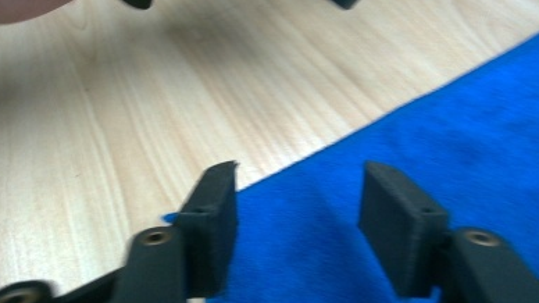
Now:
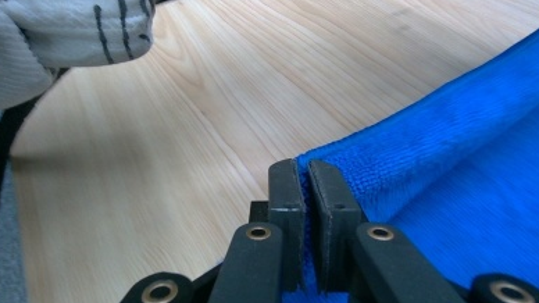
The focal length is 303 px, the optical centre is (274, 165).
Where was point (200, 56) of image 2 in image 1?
[103, 25]
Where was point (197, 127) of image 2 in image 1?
[76, 105]
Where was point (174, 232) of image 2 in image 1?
[22, 215]
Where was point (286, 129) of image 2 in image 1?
[161, 110]
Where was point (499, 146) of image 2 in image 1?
[374, 134]
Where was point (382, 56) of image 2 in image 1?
[290, 25]
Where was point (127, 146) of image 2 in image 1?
[4, 124]
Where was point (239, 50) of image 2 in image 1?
[143, 19]
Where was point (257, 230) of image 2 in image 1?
on the gripper
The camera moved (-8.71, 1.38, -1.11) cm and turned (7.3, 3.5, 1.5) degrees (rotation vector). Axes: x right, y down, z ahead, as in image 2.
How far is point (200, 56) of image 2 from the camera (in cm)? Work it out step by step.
In image 1: (103, 25)
Lens distortion: small
Corrected for the turn = (103, 25) rotated by (-7.3, -3.5, -1.5) degrees = (84, 70)
Disparity in x = 84 - 200 = -116 px
Pixels from centre = 84 - 274 = -190 px
Depth = (focal length * move right - pixels from centre * move ahead) / disparity = (303 * (-8.71) - (-190) * (-1.11)) / (-116) = (-2639.13 - 210.9) / (-116) = -2850.03 / (-116) = 24.6 cm
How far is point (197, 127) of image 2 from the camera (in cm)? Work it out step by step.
In image 1: (76, 105)
Lens distortion: small
Corrected for the turn = (76, 105) rotated by (-7.3, -3.5, -1.5) degrees = (51, 148)
Disparity in x = 51 - 197 = -146 px
Pixels from centre = 51 - 274 = -223 px
Depth = (focal length * move right - pixels from centre * move ahead) / disparity = (303 * (-8.71) - (-223) * (-1.11)) / (-146) = (-2639.13 - 247.53) / (-146) = -2886.66 / (-146) = 19.8 cm
